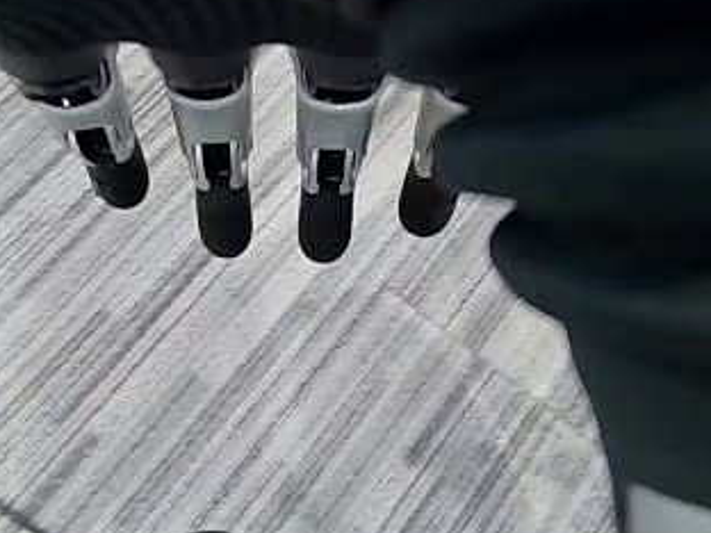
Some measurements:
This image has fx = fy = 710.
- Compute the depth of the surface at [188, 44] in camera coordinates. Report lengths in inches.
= 3.7
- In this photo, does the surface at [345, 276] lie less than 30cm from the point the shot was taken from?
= No
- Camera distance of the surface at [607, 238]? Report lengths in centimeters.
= 6.5
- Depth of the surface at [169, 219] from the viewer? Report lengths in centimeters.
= 60.4
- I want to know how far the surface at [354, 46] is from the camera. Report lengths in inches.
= 3.4
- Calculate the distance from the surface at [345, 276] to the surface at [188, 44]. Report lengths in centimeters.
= 52.9
